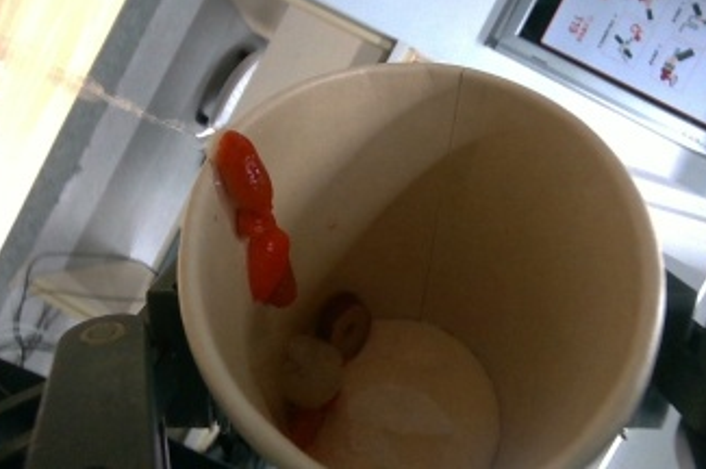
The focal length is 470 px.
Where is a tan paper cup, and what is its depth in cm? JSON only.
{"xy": [461, 211], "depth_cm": 12.1}
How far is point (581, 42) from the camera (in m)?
1.347
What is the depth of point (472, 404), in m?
0.128
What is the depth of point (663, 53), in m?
1.334
